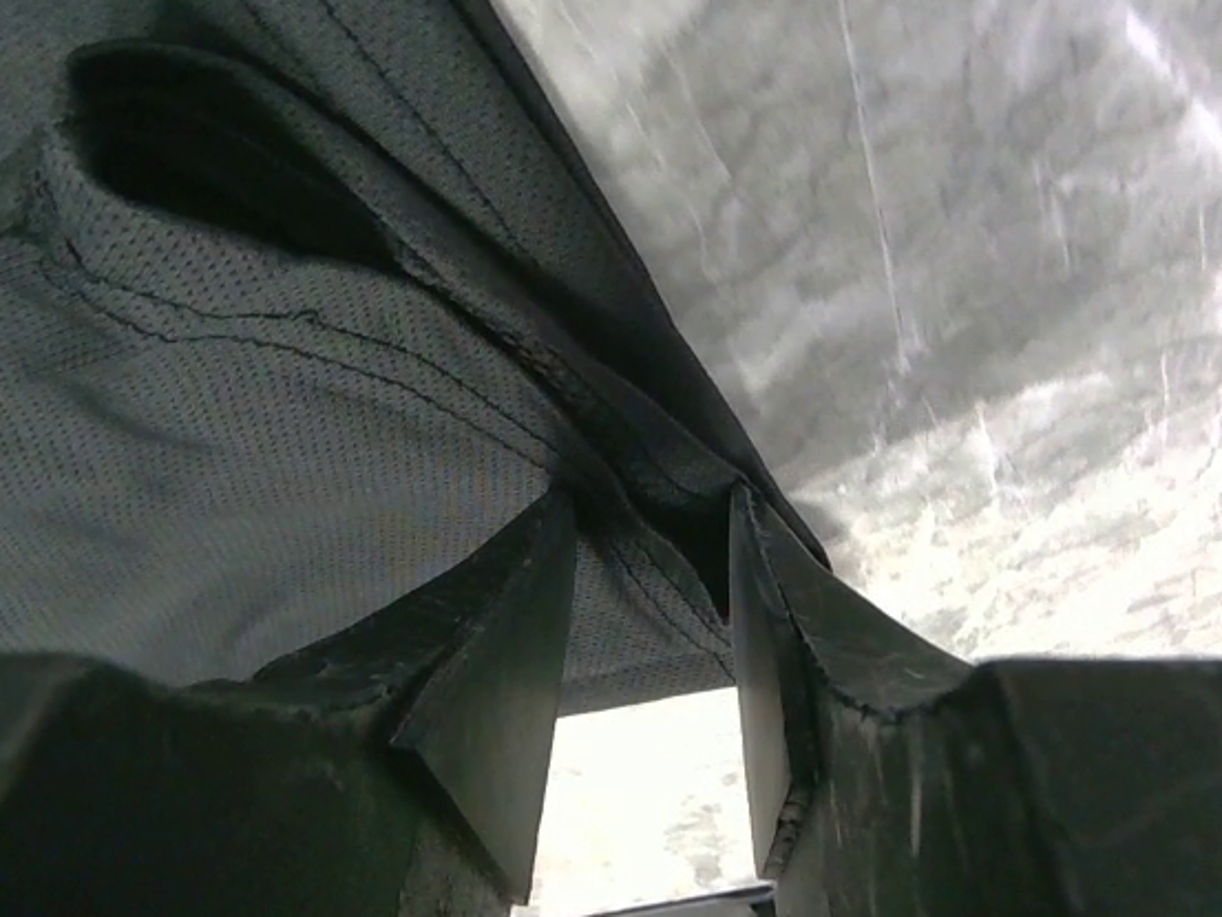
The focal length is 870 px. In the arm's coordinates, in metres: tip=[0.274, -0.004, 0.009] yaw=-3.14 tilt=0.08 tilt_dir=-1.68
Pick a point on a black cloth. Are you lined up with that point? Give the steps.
Black cloth: at (306, 299)
Where the gripper would land: (650, 507)
Gap right in the picture ≈ -0.044 m
Gap up in the picture ≈ 0.047 m
Picture right, in the arm's axes = (cos(yaw), sin(yaw)) = (cos(-3.14), sin(-3.14)) = (-1.000, -0.002)
Picture up, in the arm's axes = (-sin(yaw), cos(yaw)) = (0.002, -1.000)
Move = gap right · picture right + gap up · picture up = -0.044 · (-1.000, -0.002) + 0.047 · (0.002, -1.000) = (0.044, -0.047) m
New position = tip + move = (0.274, -0.004) + (0.044, -0.047) = (0.318, -0.051) m
Distance to move = √(0.044² + (-0.047)²) = 0.064 m
Lined up (within 0.02 m)? 0.064 ≥ 0.02, so no
